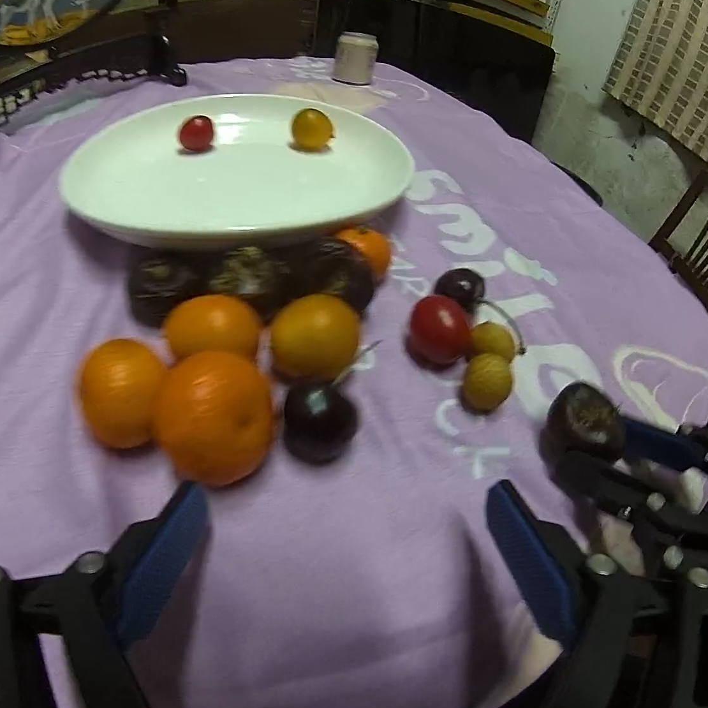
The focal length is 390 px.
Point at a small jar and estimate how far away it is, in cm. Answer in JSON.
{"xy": [354, 57], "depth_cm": 46.1}
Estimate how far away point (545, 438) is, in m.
0.168
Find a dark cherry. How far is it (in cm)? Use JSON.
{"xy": [319, 421], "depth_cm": 13.3}
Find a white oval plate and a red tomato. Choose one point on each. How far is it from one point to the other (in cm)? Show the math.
White oval plate: pixel (229, 230), depth ≈ 16.7 cm
Red tomato: pixel (440, 336), depth ≈ 17.4 cm
Difference across the image ≈ 10.8 cm
Depth difference = 17.4 - 16.7 = 0.7 cm
Total distance = √(difference across the image² + depth difference²) = √(10.8² + 0.7²) = 10.8 cm
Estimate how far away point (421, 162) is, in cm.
32.1
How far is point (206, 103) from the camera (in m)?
0.293
